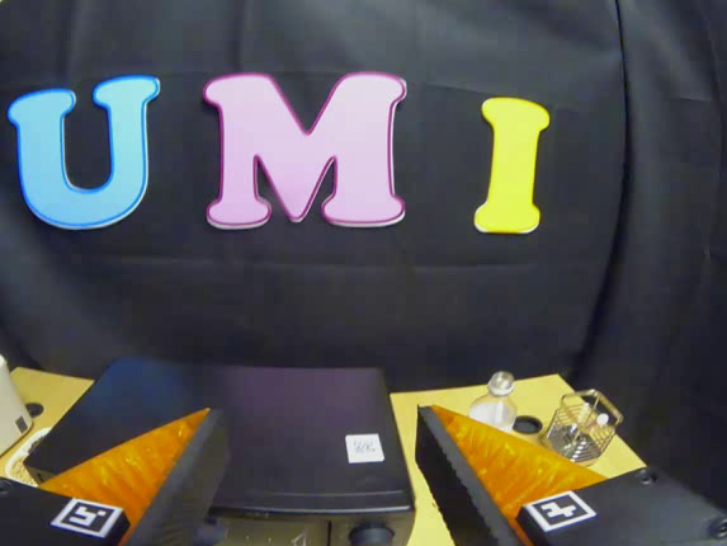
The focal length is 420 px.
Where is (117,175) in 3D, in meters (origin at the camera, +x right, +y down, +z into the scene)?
(-0.472, -0.213, 0.682)

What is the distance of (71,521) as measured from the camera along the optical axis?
0.182 ft

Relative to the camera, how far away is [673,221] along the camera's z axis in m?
0.761

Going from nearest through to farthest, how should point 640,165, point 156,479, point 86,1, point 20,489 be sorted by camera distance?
1. point 20,489
2. point 156,479
3. point 86,1
4. point 640,165

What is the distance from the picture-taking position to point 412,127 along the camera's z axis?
2.515 ft

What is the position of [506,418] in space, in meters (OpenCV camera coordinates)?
(0.201, 0.229, 0.518)

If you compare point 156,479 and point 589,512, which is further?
point 156,479

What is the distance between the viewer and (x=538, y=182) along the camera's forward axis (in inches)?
33.22

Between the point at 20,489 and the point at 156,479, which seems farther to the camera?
the point at 156,479

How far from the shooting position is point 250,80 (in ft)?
2.232

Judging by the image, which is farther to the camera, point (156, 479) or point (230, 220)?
point (230, 220)

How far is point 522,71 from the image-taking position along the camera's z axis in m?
0.760

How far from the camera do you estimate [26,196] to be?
2.125ft

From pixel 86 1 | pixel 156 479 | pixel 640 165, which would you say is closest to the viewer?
pixel 156 479

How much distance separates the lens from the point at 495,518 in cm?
7.8

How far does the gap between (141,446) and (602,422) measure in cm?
60.5

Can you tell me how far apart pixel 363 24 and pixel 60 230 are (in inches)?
31.33

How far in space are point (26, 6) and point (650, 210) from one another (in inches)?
62.11

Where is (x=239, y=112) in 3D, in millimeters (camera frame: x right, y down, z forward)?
(-226, -343, 696)

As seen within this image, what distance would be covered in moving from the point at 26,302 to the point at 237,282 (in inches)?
19.79

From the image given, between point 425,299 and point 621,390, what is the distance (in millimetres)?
626

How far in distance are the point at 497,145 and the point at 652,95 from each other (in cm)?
46.9

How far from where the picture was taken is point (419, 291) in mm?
873
